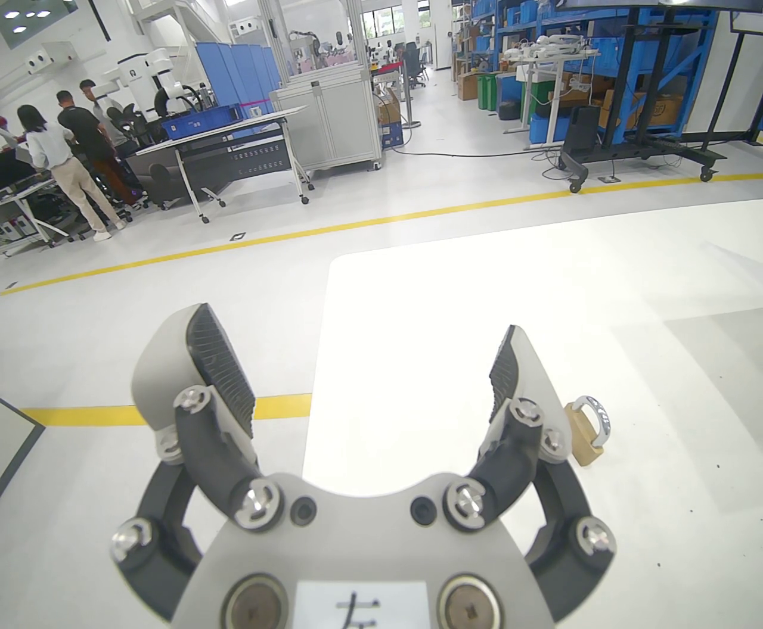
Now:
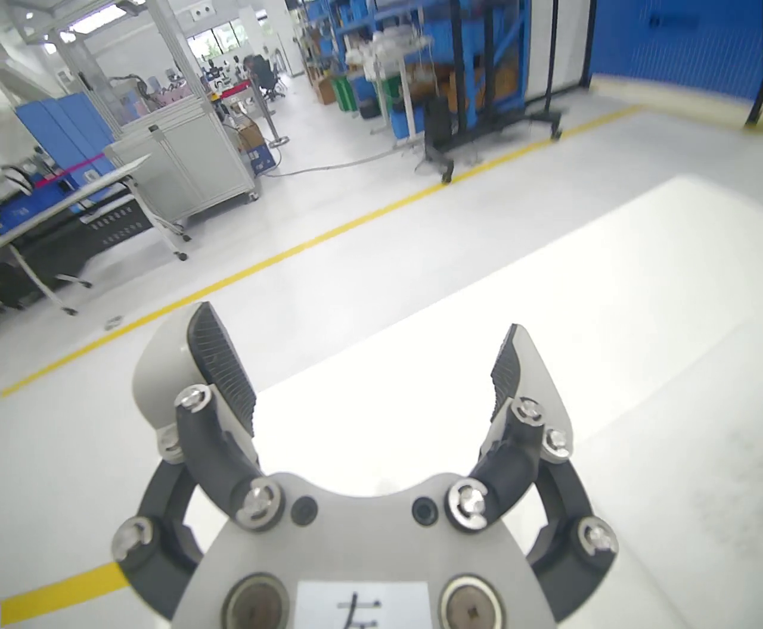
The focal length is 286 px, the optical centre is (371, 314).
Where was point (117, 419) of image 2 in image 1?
[225, 305]
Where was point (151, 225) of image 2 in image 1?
[290, 166]
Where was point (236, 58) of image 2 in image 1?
[389, 43]
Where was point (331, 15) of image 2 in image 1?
[496, 14]
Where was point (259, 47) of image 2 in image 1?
[412, 36]
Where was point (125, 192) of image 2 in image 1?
[277, 132]
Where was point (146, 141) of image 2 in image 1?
[305, 93]
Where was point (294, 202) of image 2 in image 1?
[413, 177]
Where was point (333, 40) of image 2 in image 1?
[491, 39]
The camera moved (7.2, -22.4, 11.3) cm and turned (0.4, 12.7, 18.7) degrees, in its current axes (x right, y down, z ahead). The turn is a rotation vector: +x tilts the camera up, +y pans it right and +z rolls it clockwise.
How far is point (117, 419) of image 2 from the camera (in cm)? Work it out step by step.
In image 1: (225, 305)
Lens distortion: too large to triangulate
Depth ~ 134.9 cm
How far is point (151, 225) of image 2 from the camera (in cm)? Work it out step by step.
In image 1: (290, 166)
Lens distortion: too large to triangulate
Depth ~ 224.3 cm
